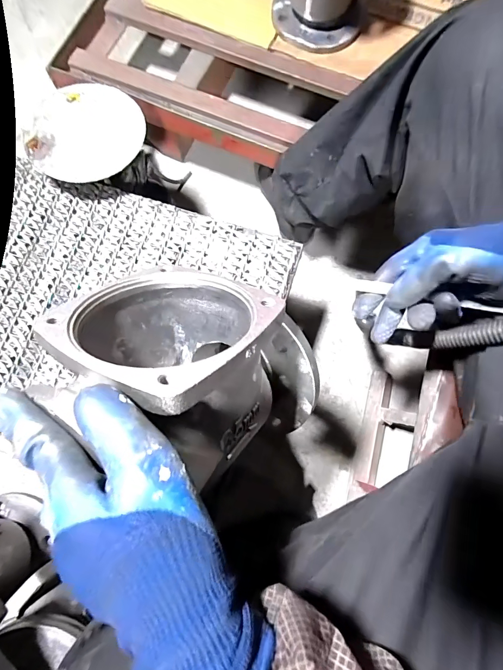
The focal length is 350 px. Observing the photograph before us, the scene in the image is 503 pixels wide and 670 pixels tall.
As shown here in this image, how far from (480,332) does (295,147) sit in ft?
1.133

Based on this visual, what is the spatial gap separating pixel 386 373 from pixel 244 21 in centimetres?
76.8

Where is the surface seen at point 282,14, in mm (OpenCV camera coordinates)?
(61, -639, 703)

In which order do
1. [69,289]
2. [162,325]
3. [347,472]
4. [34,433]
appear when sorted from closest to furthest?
[34,433]
[162,325]
[69,289]
[347,472]

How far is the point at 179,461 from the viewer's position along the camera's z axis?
0.595 ft

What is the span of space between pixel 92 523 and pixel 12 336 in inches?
16.11

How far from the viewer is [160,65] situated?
0.860 meters

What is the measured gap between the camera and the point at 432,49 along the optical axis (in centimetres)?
32.8

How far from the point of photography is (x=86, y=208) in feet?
1.701

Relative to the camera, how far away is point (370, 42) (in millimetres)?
704

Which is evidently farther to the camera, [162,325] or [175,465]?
[162,325]

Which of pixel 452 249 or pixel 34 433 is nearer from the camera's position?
pixel 34 433

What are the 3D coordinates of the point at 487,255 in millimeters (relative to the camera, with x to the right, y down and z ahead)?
(191, -65, 285)

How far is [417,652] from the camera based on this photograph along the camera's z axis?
212 millimetres

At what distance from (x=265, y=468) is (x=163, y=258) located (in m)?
0.390

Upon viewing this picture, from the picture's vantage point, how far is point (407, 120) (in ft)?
1.193

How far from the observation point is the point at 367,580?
0.781ft

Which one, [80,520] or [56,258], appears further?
[56,258]

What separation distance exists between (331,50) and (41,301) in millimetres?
712

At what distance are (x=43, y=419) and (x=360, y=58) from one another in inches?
33.30

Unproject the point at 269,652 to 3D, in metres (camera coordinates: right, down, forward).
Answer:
(0.008, 0.142, 0.157)

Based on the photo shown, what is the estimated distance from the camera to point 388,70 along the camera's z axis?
38.6cm

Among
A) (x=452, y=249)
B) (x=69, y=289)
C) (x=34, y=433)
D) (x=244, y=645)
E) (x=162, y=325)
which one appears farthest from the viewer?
(x=69, y=289)
